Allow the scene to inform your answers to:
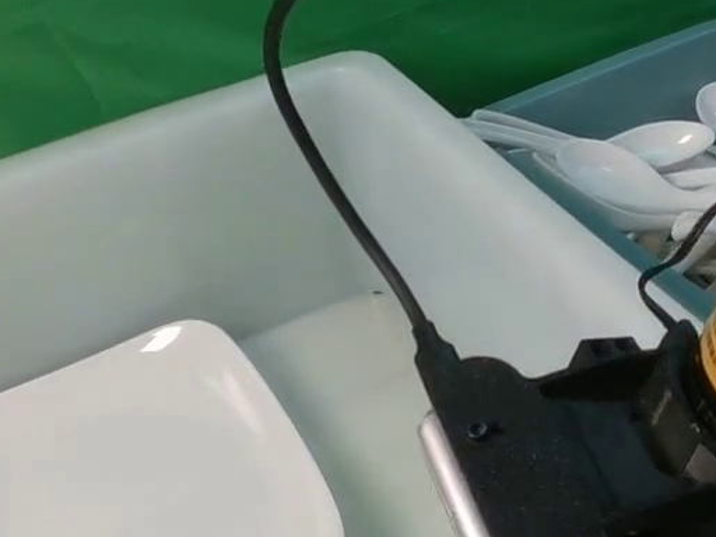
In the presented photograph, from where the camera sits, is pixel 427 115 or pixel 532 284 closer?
pixel 532 284

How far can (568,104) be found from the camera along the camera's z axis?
0.777 metres

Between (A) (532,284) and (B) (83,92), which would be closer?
(A) (532,284)

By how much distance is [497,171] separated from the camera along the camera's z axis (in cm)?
59.5

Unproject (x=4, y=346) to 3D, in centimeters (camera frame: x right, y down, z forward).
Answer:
(-19.1, 4.2, 70.2)

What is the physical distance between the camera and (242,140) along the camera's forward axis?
70.1 centimetres

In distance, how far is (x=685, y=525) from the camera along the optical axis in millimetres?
314

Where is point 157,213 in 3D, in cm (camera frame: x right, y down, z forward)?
(-10.9, -3.0, 70.1)

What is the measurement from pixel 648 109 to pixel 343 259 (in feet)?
0.733

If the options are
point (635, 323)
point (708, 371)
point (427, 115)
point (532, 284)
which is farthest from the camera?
point (427, 115)

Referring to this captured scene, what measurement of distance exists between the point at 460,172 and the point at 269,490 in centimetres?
18.0

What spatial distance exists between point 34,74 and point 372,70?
180mm

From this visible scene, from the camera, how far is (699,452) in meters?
0.315

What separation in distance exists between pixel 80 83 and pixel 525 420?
0.439 metres

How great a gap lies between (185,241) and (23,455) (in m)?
0.143

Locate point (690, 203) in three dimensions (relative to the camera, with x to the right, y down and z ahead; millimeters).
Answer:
(182, -36, 683)

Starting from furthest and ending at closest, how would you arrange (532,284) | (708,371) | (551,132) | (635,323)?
(551,132) → (532,284) → (635,323) → (708,371)

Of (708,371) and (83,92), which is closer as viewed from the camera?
(708,371)

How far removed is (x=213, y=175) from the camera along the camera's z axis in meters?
0.703

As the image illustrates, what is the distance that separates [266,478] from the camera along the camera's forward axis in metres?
0.619

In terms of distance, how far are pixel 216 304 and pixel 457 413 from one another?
0.427 m

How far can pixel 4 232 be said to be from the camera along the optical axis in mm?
672

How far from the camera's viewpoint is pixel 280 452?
2.046 ft
